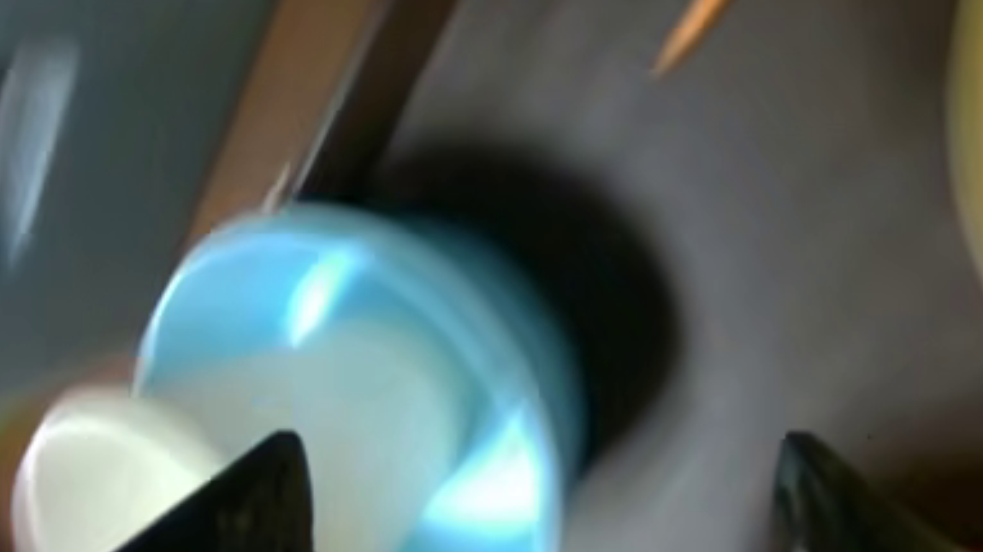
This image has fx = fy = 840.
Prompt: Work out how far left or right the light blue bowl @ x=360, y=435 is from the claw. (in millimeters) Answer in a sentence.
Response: The arm's lateral step to align the jaws with the light blue bowl @ x=360, y=435 is 41 millimeters left.

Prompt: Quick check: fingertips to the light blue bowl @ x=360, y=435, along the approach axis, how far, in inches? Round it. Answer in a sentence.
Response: Looking down the gripper's axis, the fingertips are behind the light blue bowl @ x=360, y=435 by 3 inches.

